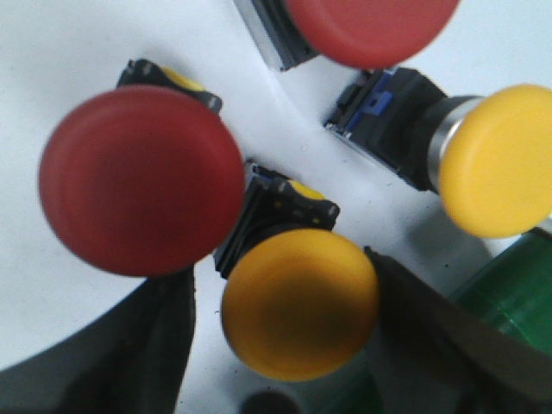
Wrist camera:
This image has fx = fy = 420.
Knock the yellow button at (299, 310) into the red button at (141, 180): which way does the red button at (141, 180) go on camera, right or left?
Left.
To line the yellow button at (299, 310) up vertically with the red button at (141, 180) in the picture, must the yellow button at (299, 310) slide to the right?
No.
